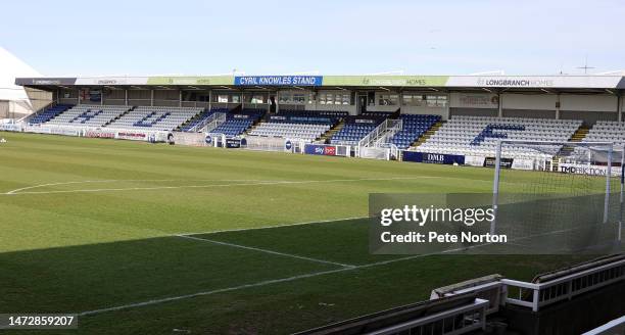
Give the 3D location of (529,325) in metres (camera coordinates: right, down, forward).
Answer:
(2.21, 1.61, 6.81)

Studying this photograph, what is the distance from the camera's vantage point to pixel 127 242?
10.8 meters

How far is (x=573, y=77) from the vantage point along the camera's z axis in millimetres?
39406

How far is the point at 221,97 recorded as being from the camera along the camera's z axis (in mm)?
61469

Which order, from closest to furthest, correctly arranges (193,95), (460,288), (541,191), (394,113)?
1. (460,288)
2. (541,191)
3. (394,113)
4. (193,95)

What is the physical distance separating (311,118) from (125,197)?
37664 mm

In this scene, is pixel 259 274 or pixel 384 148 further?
pixel 384 148

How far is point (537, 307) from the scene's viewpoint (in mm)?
6871

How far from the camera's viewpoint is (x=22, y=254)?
9.45 m

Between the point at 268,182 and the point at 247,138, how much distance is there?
84.8 feet

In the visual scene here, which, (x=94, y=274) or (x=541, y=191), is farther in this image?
(x=541, y=191)

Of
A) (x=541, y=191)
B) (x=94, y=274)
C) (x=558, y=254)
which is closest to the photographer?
(x=94, y=274)

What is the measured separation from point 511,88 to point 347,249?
3533 centimetres

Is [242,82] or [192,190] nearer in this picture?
[192,190]

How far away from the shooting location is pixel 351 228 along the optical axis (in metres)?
13.4

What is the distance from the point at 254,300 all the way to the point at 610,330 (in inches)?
178

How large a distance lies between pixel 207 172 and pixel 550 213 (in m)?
15.7

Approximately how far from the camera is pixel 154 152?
38.3m

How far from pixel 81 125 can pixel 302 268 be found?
59297 millimetres

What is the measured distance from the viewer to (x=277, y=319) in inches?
265

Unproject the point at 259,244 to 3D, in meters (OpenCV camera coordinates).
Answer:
(-0.88, 1.28, 11.11)

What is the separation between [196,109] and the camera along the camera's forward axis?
61.8 m

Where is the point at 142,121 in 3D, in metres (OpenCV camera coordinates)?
(-15.71, -4.29, 61.69)
